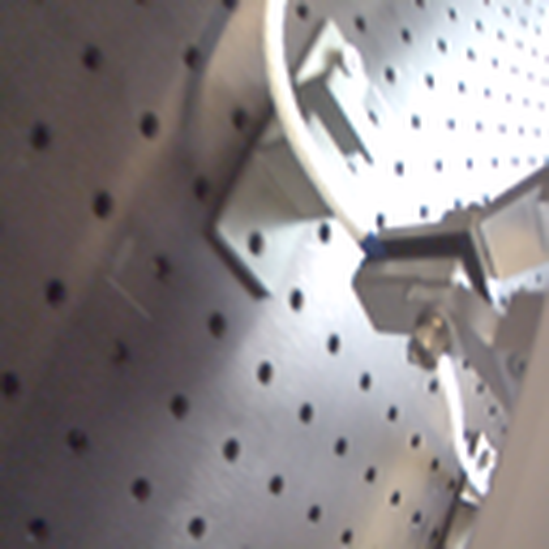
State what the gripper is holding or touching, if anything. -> I can't tell from this view whether the gripper is holding or touching anything.
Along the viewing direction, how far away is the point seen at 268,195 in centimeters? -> That's 15.7 centimetres.
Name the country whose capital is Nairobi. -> Nairobi is the capital of Kenya.
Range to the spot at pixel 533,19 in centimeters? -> It's roughly 31.8 centimetres from the lens.
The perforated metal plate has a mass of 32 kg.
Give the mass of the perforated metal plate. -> The perforated metal plate has a mass of 32 kg.
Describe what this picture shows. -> A blurry, tilted close-up shows a metal surface with a grid of dark holes, with metal brackets and a pale cable on the right side.
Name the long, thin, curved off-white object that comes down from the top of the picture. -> It is a cable.
